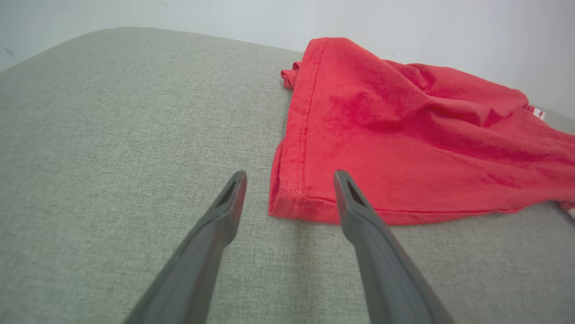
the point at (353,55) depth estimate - 19.9 cm
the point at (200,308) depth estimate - 6.3 cm
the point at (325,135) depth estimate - 17.7 cm
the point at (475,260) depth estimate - 14.5 cm
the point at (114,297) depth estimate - 10.4 cm
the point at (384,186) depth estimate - 16.6 cm
